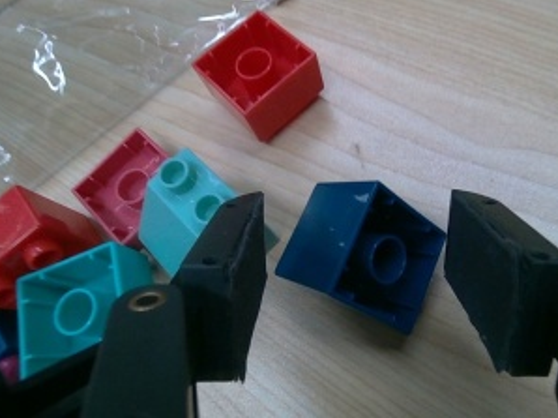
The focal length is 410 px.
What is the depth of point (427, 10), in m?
0.159
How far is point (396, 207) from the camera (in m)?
0.108
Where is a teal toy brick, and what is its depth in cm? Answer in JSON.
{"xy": [68, 291], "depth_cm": 12.6}
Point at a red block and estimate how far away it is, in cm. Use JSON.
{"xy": [259, 70], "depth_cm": 14.4}
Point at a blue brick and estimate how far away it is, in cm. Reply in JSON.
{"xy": [360, 253], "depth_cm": 10.6}
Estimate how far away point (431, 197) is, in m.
0.132
